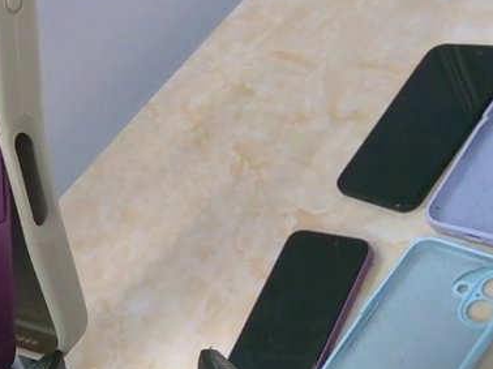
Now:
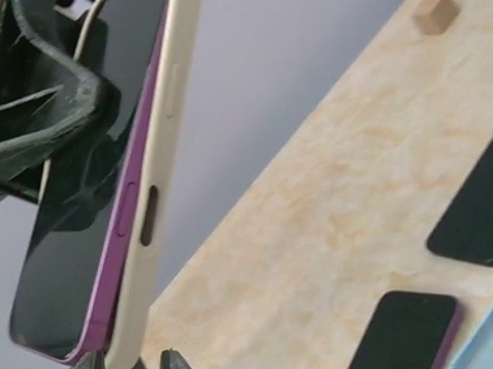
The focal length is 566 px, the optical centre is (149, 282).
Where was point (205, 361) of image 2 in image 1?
[95, 292]
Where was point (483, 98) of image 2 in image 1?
[400, 31]
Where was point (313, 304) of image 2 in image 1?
[215, 238]
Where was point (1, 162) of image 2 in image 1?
moved
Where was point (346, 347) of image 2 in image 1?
[249, 287]
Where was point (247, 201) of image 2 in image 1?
[143, 119]
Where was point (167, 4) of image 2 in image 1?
out of view
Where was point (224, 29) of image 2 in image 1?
out of view
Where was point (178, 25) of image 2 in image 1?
out of view
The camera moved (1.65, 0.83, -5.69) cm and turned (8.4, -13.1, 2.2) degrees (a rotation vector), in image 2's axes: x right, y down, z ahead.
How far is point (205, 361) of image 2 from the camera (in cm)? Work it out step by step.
In image 1: (95, 292)
Lens distortion: small
Without the rotation = (95, 292) rotated by (-8.4, 13.1, -2.2) degrees = (227, 376)
Shift in x = 227 - 205 = 22 px
Pixels from centre = 227 - 149 = 78 px
Depth = (focal length · move right - pixels from centre · move ahead) / shift = (566 · 1.65 - 78 · (-5.69)) / 22 = (933.9 - (-443.82)) / 22 = 1377.72 / 22 = 62.6 cm
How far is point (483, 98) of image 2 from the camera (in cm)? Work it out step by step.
In image 1: (400, 31)
Lens distortion: small
Without the rotation = (400, 31) rotated by (-8.4, 13.1, -2.2) degrees = (545, 86)
Shift in x = 545 - 483 = 62 px
Pixels from centre = 545 - 149 = 396 px
Depth = (focal length · move right - pixels from centre · move ahead) / shift = (566 · 1.65 - 396 · (-5.69)) / 62 = (933.9 - (-2253.24)) / 62 = 3187.14 / 62 = 51.4 cm
